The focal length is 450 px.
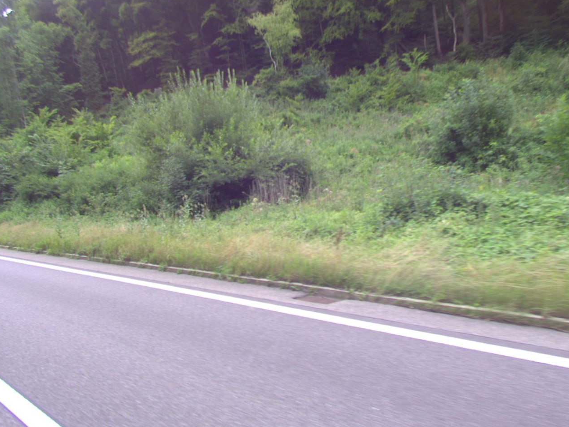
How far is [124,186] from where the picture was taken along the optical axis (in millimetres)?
26431

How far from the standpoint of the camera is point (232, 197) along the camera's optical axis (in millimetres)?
21668

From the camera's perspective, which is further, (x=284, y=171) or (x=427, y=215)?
(x=284, y=171)

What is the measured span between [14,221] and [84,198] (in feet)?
18.6

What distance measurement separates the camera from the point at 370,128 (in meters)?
39.5

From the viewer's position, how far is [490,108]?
2385 centimetres

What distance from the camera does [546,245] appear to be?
7.47m

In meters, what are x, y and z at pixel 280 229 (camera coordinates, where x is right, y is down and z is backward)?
(-0.09, 0.46, -13.58)

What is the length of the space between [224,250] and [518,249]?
6.44 meters

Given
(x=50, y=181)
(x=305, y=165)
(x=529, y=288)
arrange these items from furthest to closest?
(x=50, y=181), (x=305, y=165), (x=529, y=288)

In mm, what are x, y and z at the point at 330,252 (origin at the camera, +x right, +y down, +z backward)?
(995, 800, -9549)

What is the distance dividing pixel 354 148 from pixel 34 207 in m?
22.3

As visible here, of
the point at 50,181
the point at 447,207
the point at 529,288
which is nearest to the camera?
the point at 529,288

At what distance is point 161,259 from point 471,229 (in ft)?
25.5

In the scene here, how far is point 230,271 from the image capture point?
32.4 feet

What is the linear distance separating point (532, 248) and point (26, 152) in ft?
113

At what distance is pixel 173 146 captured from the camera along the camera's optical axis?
2227 centimetres

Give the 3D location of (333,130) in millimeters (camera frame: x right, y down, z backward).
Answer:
(4450, -7347, -40534)

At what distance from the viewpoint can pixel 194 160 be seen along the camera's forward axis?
2139cm

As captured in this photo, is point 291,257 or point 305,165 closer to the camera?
point 291,257

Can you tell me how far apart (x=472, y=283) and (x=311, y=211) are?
996 cm

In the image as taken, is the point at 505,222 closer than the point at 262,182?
Yes

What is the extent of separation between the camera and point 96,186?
2571 cm
